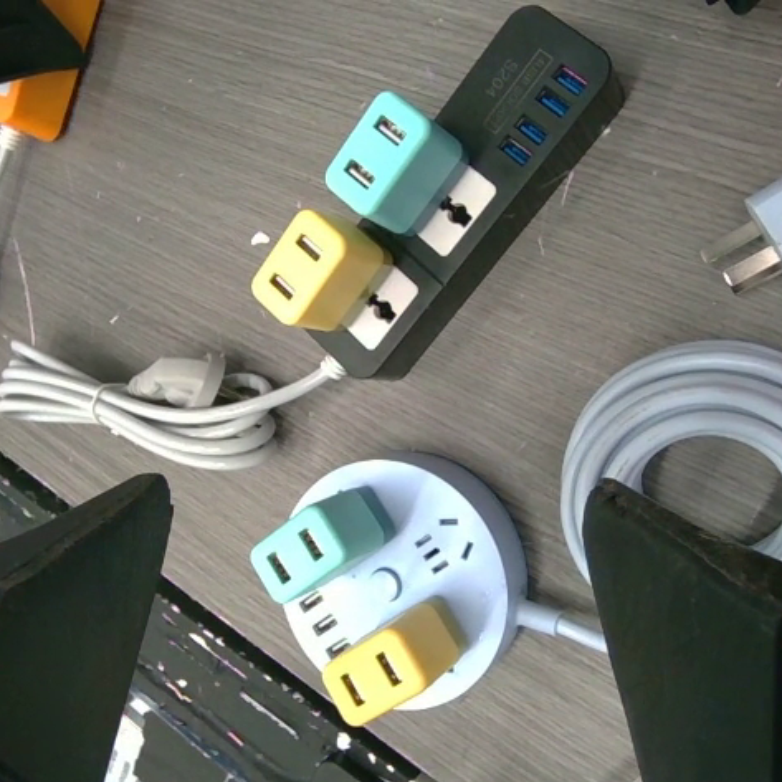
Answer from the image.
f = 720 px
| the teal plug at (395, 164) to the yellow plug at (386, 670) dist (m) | 0.178 |
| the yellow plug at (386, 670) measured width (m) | 0.025 |
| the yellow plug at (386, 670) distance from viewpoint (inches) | 10.1 |
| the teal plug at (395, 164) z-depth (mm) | 244 |
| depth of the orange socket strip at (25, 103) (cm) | 38.9 |
